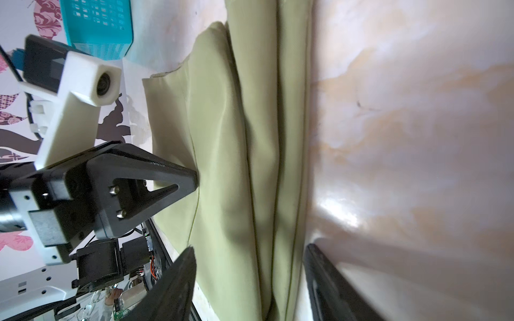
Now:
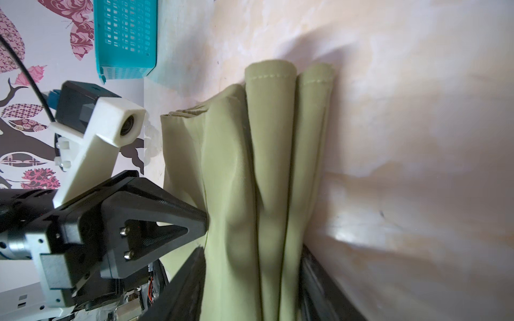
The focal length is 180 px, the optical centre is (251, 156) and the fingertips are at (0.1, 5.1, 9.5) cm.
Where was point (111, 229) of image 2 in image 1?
[99, 189]
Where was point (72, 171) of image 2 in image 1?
[49, 132]
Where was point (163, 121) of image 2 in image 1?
[145, 85]
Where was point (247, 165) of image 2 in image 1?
[235, 99]
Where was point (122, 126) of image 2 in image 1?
[98, 82]
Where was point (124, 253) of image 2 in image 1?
[116, 212]
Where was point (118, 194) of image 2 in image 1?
[103, 156]
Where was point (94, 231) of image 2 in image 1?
[82, 189]
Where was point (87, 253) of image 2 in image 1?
[78, 211]
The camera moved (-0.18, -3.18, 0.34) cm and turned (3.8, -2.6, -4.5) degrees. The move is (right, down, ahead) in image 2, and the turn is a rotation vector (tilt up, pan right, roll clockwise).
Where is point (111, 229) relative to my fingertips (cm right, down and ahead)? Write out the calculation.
Same point in image 1: (99, 189)
Lens distortion: small
Corrected for the turn = (99, 189) rotated by (-3.8, 2.6, 4.5) degrees = (108, 189)
Disparity in y = 189 − 229 = -40 px
Pixels from centre = 189 − 156 = 33 px
Depth = (focal length × move down − pixels from centre × move ahead) ÷ disparity = (180 × (-3.18) − 33 × 0.34) ÷ (-40) = (-572.4 − 11.22) ÷ (-40) = -583.62 ÷ (-40) = 14.6 cm
Right of the camera ≈ -11.4 cm
Down from the camera ≈ 5.6 cm
Offset = (right, down, depth) − fingertips = (-11.4, 5.6, 14.6) − (0.1, 5.1, 9.5) = (-11.5, 0.5, 5.1) cm
Would the fingertips close on that exact spot? no
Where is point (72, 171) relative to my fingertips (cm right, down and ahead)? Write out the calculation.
Same point in image 1: (49, 132)
Lens distortion: small
Corrected for the turn = (49, 132) rotated by (-3.8, 2.6, 4.5) degrees = (70, 130)
Disparity in y = 130 − 171 = -41 px
Pixels from centre = 130 − 156 = -26 px
Depth = (focal length × move down − pixels from centre × move ahead) ÷ disparity = (180 × (-3.18) − (-26) × 0.34) ÷ (-41) = (-572.4 − (-8.84)) ÷ (-41) = -563.56 ÷ (-41) = 13.7 cm
Right of the camera = (x − centre x) × depth ÷ focal length = (72 − 251) × 13.7 ÷ 180 = -13.6 cm
Down from the camera = (y − centre y) × depth ÷ focal length = (171 − 156) × 13.7 ÷ 180 = 1.1 cm
Offset = (right, down, depth) − fingertips = (-13.6, 1.1, 13.7) − (0.1, 5.1, 9.5) = (-13.7, -4.0, 4.2) cm
Would the fingertips close on that exact spot? no
